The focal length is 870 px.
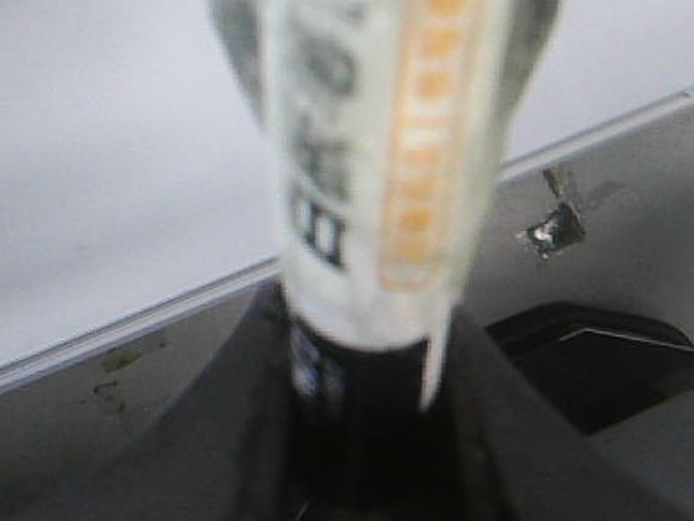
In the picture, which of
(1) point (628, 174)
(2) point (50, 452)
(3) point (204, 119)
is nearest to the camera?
(3) point (204, 119)

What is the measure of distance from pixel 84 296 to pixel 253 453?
0.784 feet

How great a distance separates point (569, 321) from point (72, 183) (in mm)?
848

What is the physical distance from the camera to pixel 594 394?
0.96 meters

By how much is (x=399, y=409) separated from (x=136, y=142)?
156 mm

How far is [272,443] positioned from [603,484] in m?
0.03

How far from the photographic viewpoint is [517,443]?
0.275 feet

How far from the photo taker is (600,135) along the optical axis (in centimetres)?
35.4

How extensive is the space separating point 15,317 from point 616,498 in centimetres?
25.8

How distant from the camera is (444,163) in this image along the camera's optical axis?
0.249ft

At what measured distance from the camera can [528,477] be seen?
3.04 inches

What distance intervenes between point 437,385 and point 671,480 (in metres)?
0.78

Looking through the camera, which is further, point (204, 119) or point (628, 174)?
point (628, 174)

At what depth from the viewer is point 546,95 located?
1.014 feet

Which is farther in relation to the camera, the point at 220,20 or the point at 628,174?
the point at 628,174

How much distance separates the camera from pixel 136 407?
0.99 metres

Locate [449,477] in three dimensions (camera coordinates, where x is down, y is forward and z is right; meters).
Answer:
(0.021, 0.090, 0.010)

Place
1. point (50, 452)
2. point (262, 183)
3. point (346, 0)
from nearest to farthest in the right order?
1. point (346, 0)
2. point (262, 183)
3. point (50, 452)

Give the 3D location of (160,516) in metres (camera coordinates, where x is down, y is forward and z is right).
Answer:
(0.019, 0.069, -0.014)

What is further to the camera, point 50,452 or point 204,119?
point 50,452

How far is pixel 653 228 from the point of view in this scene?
3.623ft

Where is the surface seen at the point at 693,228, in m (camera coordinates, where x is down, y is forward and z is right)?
(-0.041, 1.116, 0.440)

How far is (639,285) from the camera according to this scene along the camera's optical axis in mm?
1106
